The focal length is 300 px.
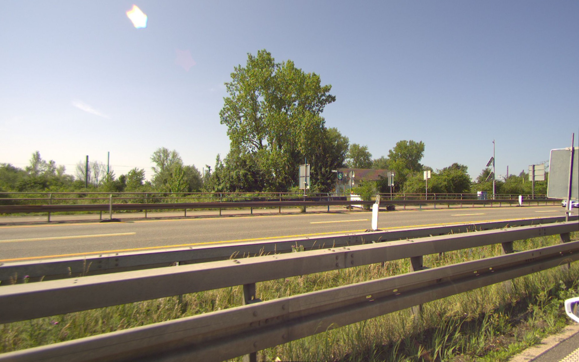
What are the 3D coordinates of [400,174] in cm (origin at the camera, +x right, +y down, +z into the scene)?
(1345, -107, 3652)

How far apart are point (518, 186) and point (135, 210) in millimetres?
49640

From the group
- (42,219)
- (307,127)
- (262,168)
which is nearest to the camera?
(42,219)

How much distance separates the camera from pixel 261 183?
27.7 m

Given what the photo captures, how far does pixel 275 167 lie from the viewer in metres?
37.8

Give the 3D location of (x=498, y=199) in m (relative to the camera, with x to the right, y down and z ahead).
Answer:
(26.90, 2.05, 38.66)

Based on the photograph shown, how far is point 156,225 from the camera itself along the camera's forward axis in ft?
41.5

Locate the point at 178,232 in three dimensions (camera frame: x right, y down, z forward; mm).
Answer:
(-4168, 1753, 10973)

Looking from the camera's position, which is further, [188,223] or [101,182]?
[101,182]

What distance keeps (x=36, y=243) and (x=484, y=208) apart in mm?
28976

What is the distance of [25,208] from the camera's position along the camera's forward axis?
42.4 ft

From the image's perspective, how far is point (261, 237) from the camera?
10.5 metres

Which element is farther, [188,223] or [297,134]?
[297,134]

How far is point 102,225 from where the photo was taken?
12254 mm

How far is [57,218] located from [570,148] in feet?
67.6

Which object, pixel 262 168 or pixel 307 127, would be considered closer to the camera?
pixel 262 168

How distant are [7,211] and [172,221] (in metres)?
9.46

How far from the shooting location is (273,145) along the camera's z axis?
108 feet

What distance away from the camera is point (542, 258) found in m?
4.19

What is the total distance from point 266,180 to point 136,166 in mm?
38902

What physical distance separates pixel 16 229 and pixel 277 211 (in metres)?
12.5

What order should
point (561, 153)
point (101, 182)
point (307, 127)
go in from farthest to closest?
1. point (101, 182)
2. point (307, 127)
3. point (561, 153)

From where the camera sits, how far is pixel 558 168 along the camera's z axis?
32.9 ft
